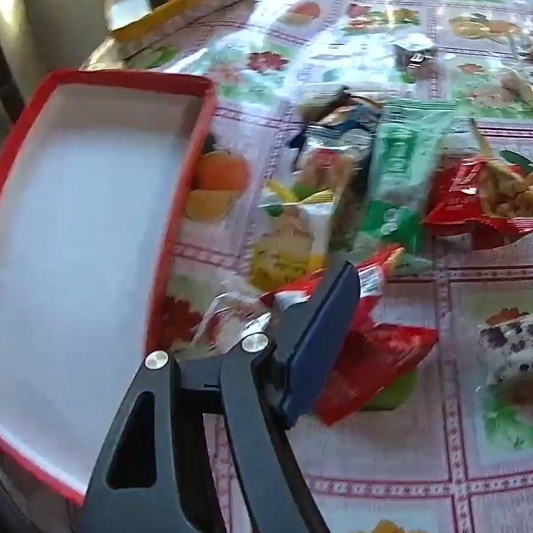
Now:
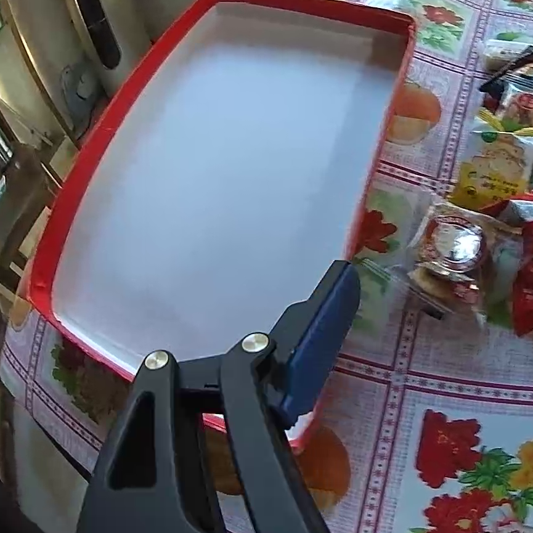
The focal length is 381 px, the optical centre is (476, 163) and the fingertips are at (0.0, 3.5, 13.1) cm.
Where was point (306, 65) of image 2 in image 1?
[129, 143]
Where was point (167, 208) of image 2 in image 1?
[27, 306]
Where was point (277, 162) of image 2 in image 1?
[98, 256]
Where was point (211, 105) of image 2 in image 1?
[51, 199]
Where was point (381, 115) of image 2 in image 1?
[170, 198]
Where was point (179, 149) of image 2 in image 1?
[30, 248]
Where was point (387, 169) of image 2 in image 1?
[191, 253]
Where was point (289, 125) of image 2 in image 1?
[107, 215]
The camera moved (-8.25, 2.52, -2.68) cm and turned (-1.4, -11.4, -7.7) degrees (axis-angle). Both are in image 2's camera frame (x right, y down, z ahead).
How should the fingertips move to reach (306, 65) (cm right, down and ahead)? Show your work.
Match in image 1: (129, 143)
Lens distortion: too large to triangulate
Depth ≈ 26.2 cm
Right of the camera ≈ -12.9 cm
Down from the camera ≈ -7.5 cm
From the fingertips = (right, down, depth) - fingertips = (-12.9, -7.5, 26.2) - (0.0, 3.5, 13.1) = (-12.9, -11.0, 13.1) cm
Between the fingers? no
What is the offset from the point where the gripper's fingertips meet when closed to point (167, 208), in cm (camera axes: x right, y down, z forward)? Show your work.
Match in image 1: (27, 306)
Lens distortion: too large to triangulate
Depth ≈ 17.3 cm
Right of the camera ≈ -18.7 cm
Down from the camera ≈ 2.7 cm
From the fingertips = (right, down, depth) - fingertips = (-18.7, 2.7, 17.3) - (0.0, 3.5, 13.1) = (-18.7, -0.8, 4.2) cm
Between the fingers? no
